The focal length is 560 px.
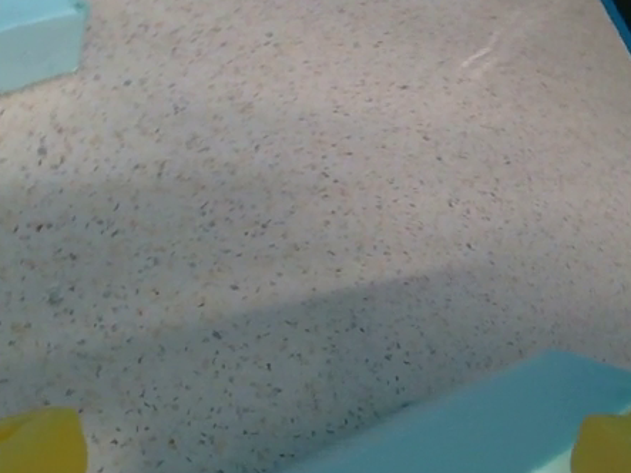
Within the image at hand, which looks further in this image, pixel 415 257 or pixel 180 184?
pixel 415 257

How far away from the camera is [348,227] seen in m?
0.327

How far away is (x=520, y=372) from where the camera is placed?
20.7 centimetres

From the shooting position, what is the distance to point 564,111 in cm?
51.4

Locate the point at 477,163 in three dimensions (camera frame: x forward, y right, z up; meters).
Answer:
(0.415, 0.122, 0.055)

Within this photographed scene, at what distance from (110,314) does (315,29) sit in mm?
249

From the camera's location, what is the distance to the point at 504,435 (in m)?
0.169

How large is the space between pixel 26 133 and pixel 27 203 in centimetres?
3.7

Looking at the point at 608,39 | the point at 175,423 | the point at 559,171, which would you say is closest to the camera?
the point at 175,423

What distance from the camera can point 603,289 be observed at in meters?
0.424

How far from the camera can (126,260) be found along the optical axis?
10.05 inches

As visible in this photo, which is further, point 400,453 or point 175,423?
point 175,423

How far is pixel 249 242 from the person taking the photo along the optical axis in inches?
11.45

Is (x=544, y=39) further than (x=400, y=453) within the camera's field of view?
Yes

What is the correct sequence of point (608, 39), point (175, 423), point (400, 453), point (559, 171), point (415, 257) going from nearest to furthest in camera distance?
point (400, 453) < point (175, 423) < point (415, 257) < point (559, 171) < point (608, 39)

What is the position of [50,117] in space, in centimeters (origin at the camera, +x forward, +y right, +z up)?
(26.7, -12.8, 5.7)

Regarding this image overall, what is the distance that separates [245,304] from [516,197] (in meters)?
0.246

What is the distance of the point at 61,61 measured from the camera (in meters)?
0.268

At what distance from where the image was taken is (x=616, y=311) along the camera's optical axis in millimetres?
420

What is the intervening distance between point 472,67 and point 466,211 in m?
0.153

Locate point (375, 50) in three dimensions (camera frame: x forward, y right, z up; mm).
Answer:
(412, 45, 138)

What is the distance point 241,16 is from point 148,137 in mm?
122

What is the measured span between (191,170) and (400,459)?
7.44 inches
